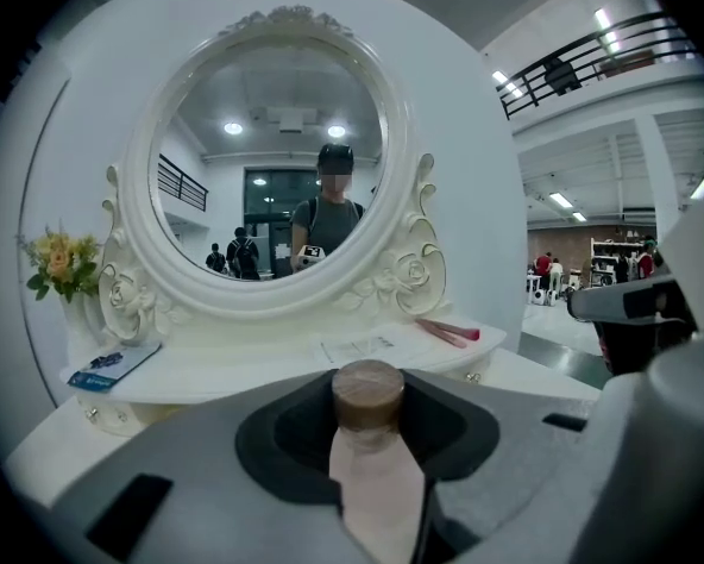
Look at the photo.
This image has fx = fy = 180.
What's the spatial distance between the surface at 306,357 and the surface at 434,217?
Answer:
35.4 cm
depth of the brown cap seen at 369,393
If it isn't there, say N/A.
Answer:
6.1 cm
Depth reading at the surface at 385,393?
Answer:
6.0 cm
